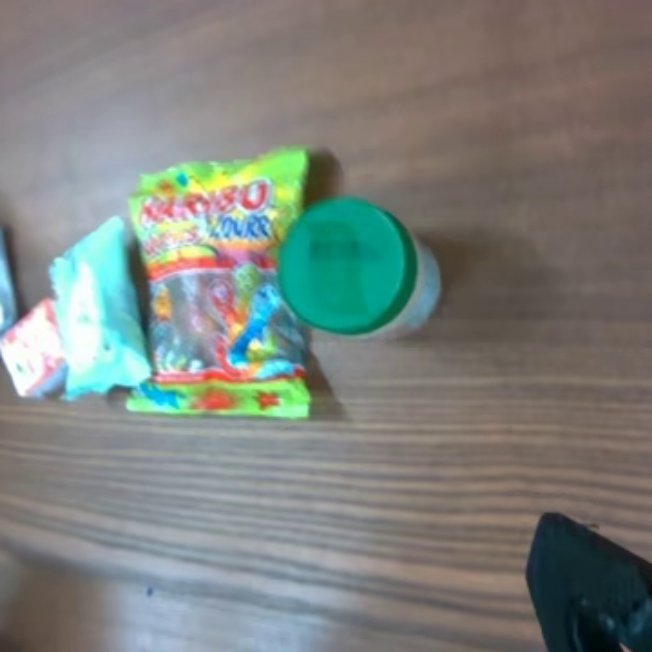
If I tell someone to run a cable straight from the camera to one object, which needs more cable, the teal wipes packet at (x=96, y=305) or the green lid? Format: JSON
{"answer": "the teal wipes packet"}

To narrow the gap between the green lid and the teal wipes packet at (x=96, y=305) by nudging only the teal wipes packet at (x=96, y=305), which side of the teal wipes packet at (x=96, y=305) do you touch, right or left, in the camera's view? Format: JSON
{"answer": "left"}

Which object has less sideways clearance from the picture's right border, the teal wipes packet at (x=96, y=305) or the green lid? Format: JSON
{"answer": "the green lid"}

